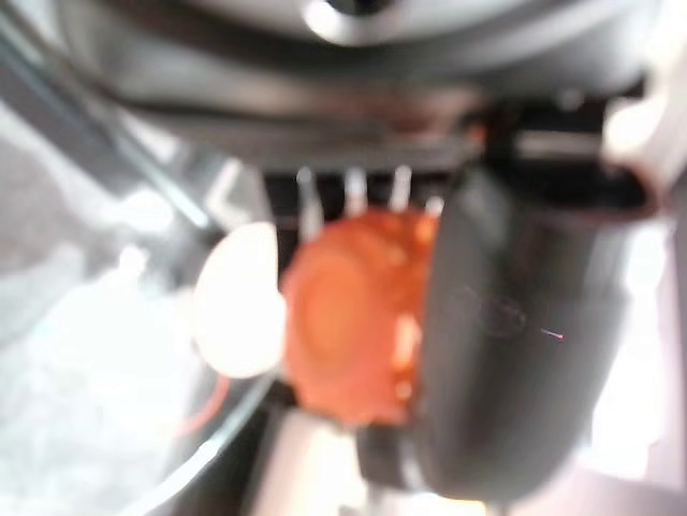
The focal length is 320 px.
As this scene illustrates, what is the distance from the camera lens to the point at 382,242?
106 mm

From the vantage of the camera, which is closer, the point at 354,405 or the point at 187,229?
the point at 354,405

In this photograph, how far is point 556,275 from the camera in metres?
0.050

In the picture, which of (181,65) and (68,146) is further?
(68,146)

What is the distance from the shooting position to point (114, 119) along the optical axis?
25.9 cm

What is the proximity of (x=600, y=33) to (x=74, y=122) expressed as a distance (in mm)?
327

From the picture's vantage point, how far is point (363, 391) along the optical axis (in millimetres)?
103

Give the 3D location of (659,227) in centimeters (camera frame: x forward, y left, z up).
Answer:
(4.7, -4.4, 0.6)

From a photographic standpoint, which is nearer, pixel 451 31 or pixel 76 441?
pixel 451 31

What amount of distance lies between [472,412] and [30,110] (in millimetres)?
324

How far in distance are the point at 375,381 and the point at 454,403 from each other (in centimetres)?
3.3

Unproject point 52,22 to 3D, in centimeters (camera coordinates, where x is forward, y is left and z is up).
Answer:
(21.3, 20.9, 16.9)

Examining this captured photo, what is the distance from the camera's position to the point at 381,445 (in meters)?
0.128

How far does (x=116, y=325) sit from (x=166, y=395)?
0.093 metres

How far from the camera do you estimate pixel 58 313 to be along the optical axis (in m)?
0.247

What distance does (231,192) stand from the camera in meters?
0.371

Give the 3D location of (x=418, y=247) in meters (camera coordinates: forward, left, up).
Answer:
(0.103, -0.019, 0.007)

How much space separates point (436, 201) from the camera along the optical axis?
0.130 meters

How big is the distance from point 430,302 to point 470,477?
0.042 metres

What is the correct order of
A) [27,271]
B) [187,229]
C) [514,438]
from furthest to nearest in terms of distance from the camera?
1. [187,229]
2. [27,271]
3. [514,438]

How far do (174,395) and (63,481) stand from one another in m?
0.102

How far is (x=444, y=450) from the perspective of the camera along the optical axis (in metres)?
0.076

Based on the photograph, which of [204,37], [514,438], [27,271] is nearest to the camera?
[204,37]
